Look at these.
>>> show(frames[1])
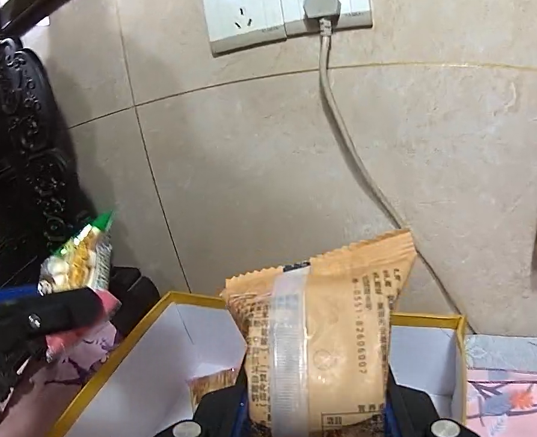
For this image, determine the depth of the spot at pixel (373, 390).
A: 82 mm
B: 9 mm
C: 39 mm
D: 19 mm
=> A: 82 mm
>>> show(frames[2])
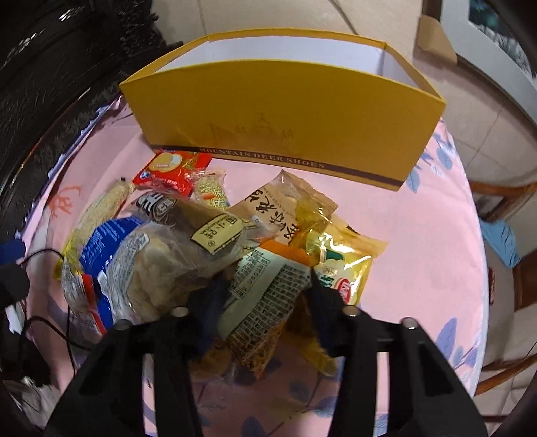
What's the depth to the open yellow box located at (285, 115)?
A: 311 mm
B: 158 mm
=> B: 158 mm
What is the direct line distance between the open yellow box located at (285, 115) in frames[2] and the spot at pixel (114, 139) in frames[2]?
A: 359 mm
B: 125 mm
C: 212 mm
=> A: 359 mm
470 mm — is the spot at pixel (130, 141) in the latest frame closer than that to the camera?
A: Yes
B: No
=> A: Yes
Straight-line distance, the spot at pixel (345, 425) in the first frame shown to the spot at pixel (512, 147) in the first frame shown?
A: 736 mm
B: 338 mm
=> B: 338 mm
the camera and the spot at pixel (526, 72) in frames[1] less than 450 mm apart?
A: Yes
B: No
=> A: Yes
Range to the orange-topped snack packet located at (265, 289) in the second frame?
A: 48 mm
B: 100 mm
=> B: 100 mm
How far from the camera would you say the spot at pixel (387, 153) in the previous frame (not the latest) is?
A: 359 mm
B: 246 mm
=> A: 359 mm
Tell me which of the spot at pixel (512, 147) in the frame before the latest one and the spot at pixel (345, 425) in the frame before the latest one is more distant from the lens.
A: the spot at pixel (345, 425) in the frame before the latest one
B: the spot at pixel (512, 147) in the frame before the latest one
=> B: the spot at pixel (512, 147) in the frame before the latest one
